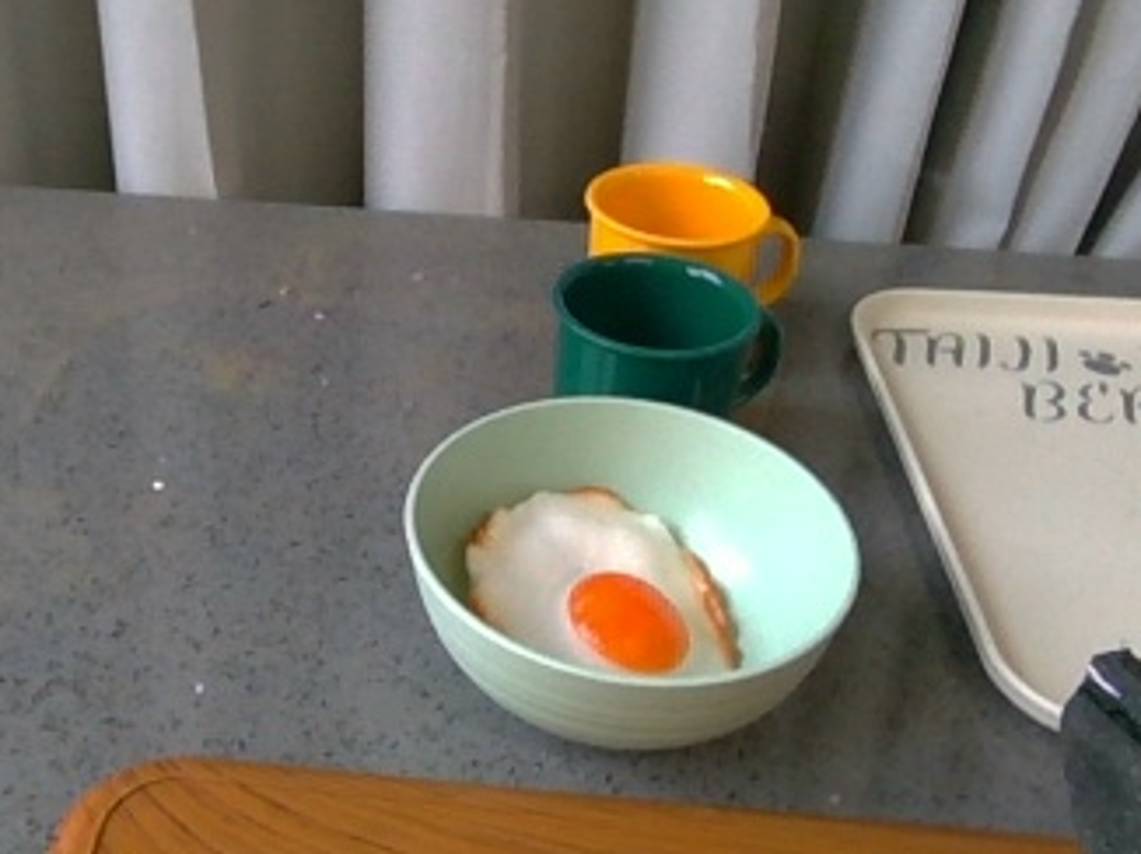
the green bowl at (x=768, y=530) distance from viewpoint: 43cm
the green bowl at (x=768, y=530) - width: 13cm
